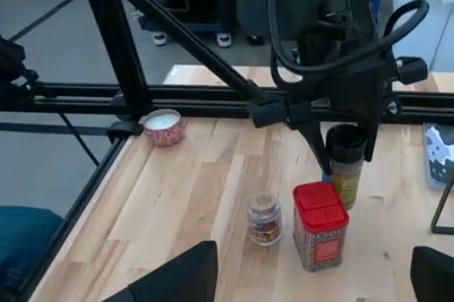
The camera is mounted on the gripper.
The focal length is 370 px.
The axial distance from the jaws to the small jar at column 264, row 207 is 28.9 cm.
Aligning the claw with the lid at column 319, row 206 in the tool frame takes 2.8 cm to the right and 8.8 cm down.
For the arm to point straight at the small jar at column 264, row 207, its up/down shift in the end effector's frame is 10.1 cm down.
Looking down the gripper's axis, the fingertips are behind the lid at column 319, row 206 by 26.2 cm.
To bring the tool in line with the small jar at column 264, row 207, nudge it left.
